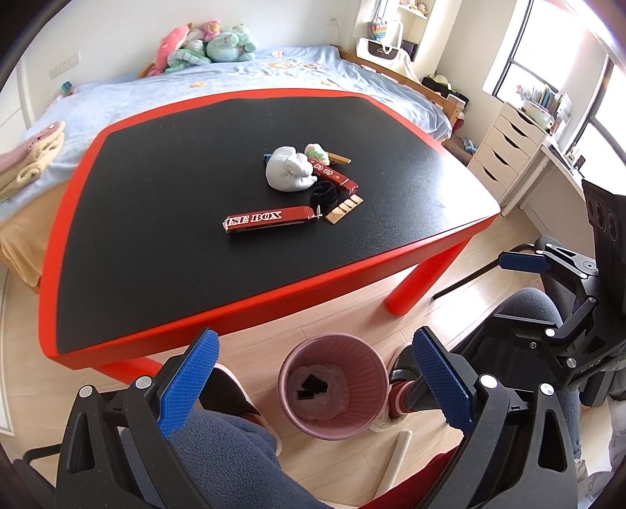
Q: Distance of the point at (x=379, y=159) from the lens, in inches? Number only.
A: 13
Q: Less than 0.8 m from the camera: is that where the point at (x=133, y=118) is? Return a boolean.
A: True
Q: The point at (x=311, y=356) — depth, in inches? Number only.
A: 21
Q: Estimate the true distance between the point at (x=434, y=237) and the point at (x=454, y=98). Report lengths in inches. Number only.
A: 38
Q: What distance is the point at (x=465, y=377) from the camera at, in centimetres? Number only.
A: 7
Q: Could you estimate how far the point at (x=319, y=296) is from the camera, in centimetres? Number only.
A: 22
